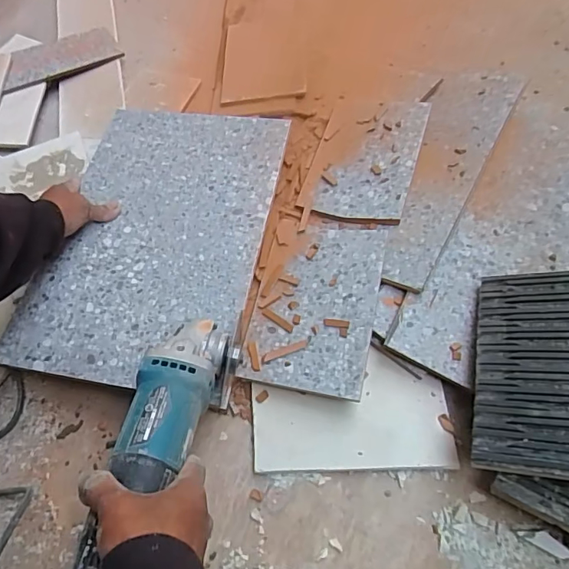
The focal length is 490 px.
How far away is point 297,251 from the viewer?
1.875 feet

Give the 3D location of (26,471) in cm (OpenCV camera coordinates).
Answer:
(-27.4, 19.8, 49.6)

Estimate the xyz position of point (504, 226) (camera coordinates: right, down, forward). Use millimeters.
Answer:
(250, -67, 589)

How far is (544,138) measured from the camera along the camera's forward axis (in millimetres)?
661

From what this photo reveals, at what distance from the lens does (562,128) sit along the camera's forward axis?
68.4 cm

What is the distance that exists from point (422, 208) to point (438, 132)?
0.444 feet

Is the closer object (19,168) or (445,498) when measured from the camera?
(445,498)

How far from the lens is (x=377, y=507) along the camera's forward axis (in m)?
0.47

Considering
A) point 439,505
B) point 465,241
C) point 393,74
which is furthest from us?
point 393,74

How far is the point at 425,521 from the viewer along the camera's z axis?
0.46 meters

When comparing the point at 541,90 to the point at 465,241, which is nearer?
the point at 465,241

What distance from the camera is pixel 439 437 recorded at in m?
0.49

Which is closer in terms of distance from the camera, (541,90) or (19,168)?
(19,168)

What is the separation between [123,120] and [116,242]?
0.21 m

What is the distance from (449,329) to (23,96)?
2.339 ft

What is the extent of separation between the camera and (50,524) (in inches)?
18.41

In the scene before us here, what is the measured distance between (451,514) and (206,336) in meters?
0.28

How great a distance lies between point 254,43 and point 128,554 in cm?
76.3

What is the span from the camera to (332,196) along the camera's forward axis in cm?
61.3

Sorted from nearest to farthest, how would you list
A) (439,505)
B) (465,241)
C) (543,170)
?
(439,505) → (465,241) → (543,170)

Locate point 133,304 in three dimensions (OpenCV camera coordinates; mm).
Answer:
(-165, 22, 522)

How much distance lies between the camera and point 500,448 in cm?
43.2

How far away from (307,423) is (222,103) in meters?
0.49
